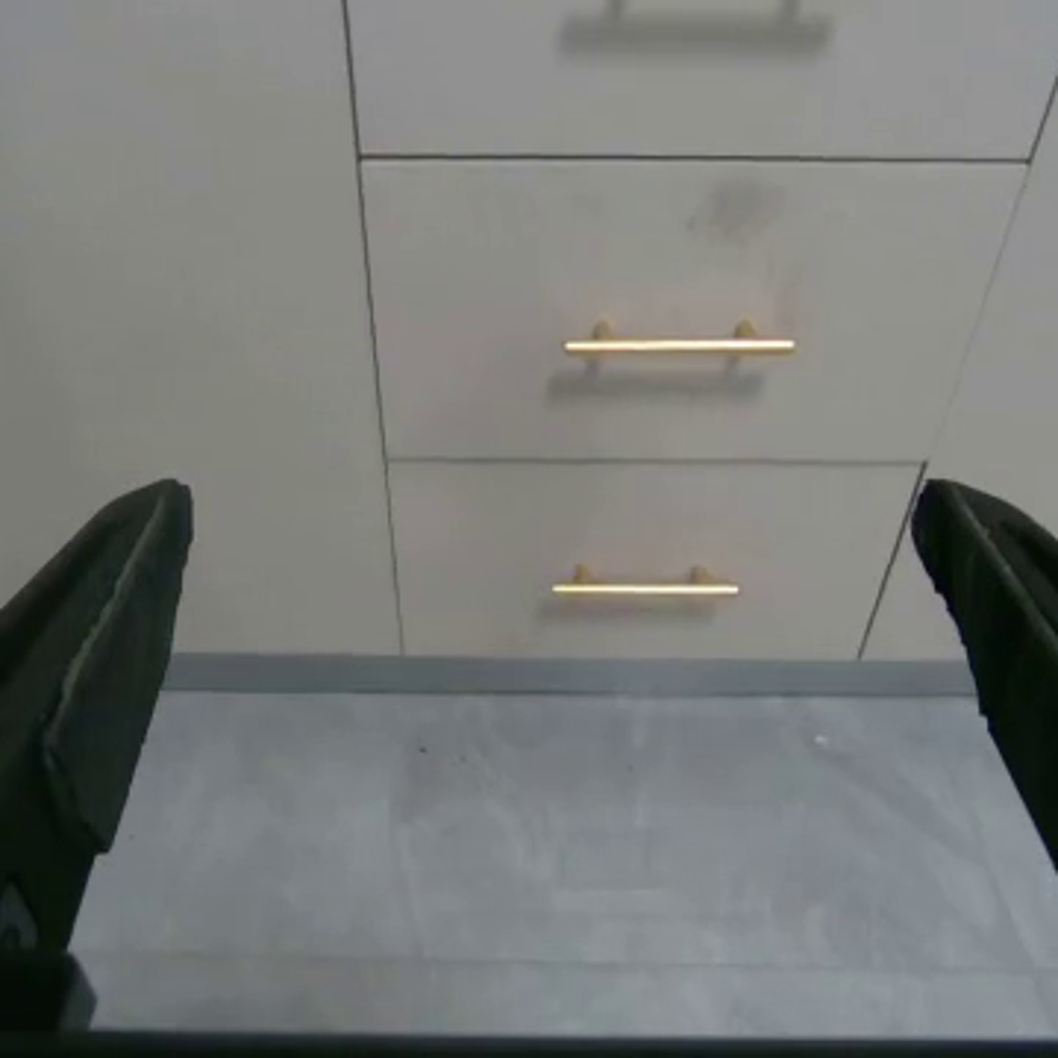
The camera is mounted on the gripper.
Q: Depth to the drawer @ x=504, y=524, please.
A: 778 millimetres
